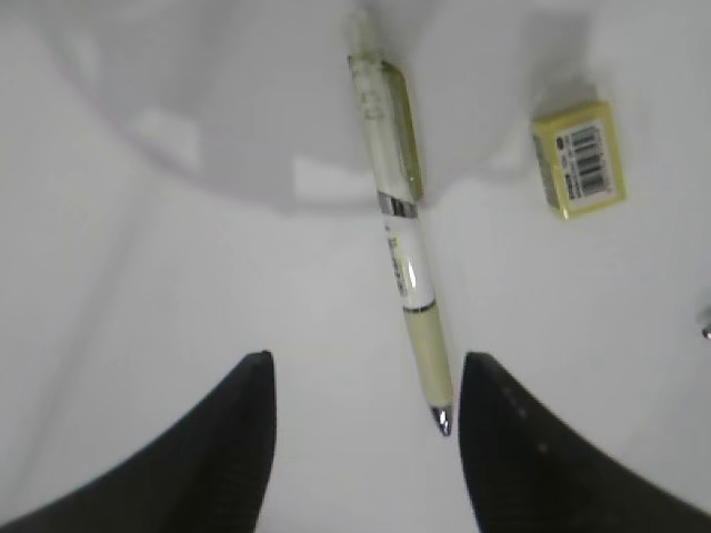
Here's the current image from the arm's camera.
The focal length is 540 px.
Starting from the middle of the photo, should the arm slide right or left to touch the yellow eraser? right
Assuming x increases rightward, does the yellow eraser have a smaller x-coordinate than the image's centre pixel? no
